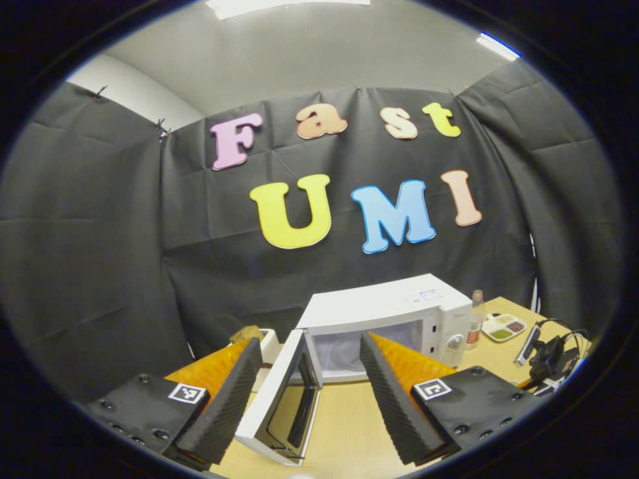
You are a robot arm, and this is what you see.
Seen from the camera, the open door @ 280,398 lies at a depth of 239 mm.
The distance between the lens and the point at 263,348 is 523 mm.
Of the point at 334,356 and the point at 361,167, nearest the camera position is the point at 334,356.
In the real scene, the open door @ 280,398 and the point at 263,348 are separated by 312 mm, point to point.
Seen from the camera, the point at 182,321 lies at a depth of 793 mm.
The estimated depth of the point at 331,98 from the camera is 989 mm.
